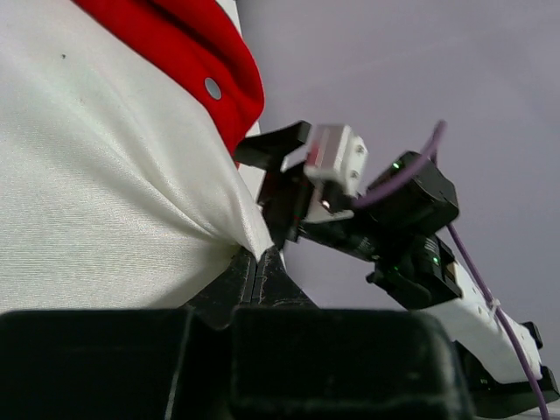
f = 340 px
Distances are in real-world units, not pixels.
Determine the distance from the point at (474, 50) to the point at (268, 260). No need to be exact. Say it as you would aloud.
Seven hundred sixty-two millimetres.
Quick one: the point at (424, 299) or the point at (456, 120), which is farther out from the camera?
The point at (456, 120).
Of the point at (474, 50) and the point at (470, 305), which has the smaller depth?
The point at (470, 305).
Does the point at (465, 87) appear closer to the camera than the point at (268, 260) in this picture? Yes or no?
No.
What is the depth value of the point at (282, 108)? No need to be exact. Say it as you would aloud.
Eight hundred forty-three millimetres.
Estimate the true distance between the point at (470, 305) and the point at (282, 108). No need to be exact. Say it as you would aloud.
Six hundred twenty-five millimetres.
